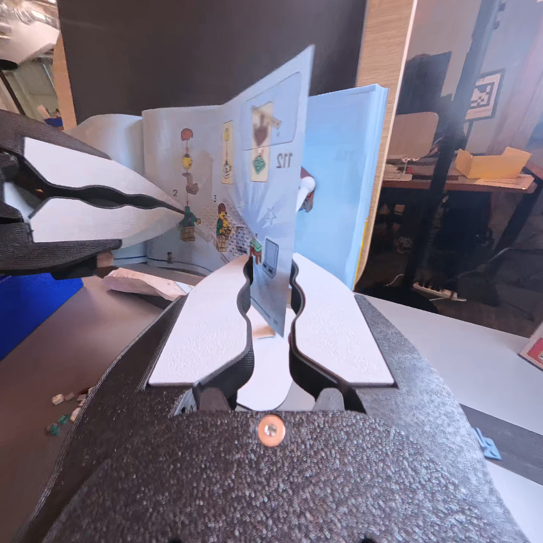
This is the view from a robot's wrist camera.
The distance from the camera to the spot at pixel (469, 408) is 242 mm.
The scene depth at the spot at pixel (227, 377) is 68 mm.
distance from the spot at pixel (121, 291) to the spot at pixel (407, 279) is roughly 1332 mm
